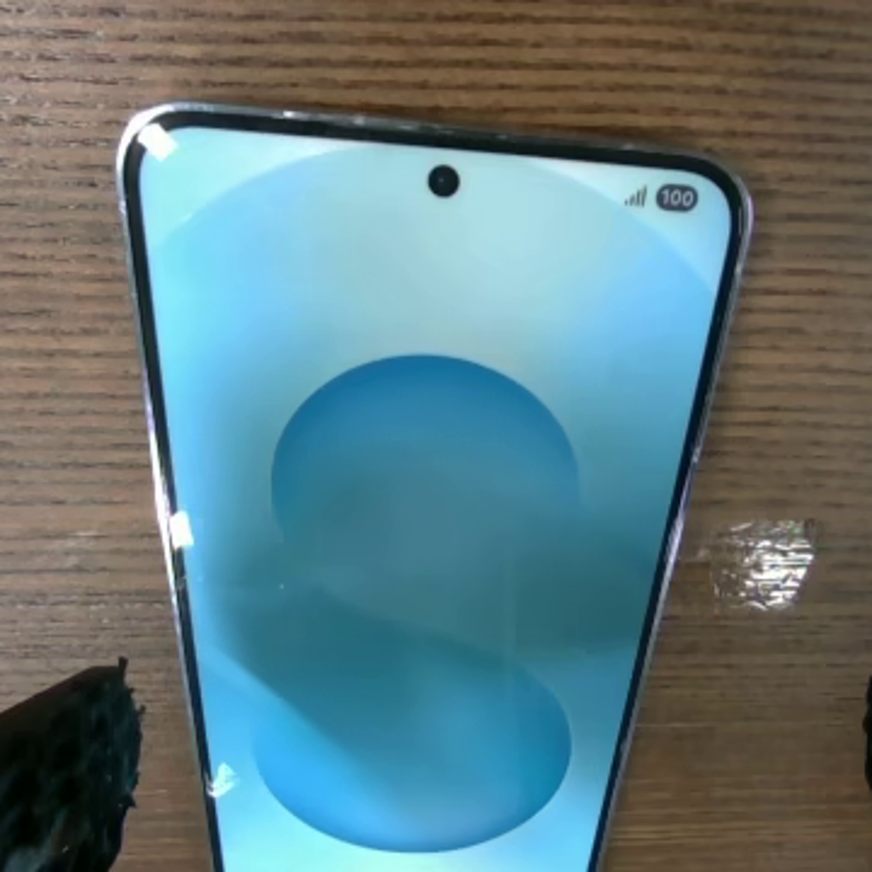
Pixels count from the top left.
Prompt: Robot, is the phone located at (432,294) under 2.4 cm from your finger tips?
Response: no

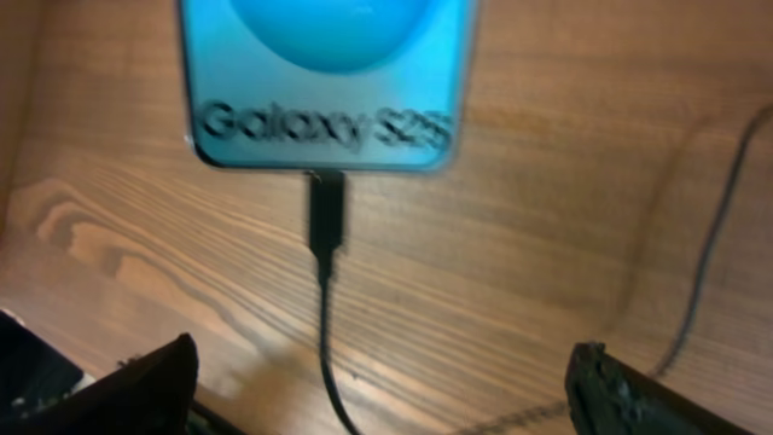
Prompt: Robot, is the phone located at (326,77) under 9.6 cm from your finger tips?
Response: yes

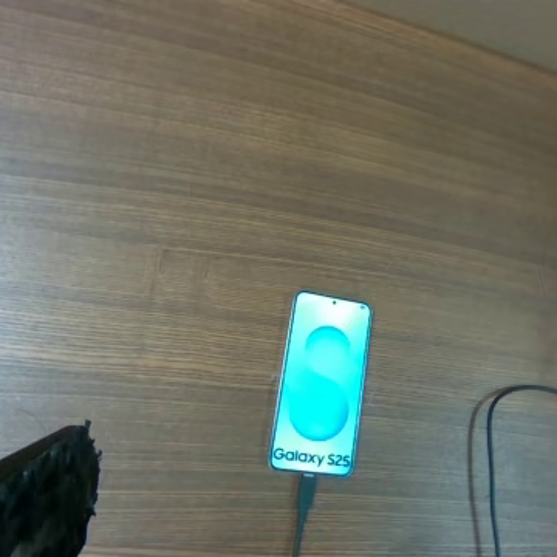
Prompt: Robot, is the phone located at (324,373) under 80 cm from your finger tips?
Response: yes

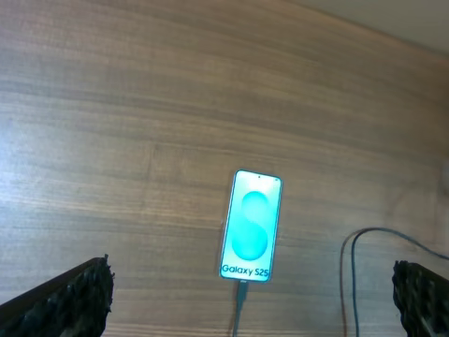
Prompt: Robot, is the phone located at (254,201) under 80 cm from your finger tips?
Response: yes

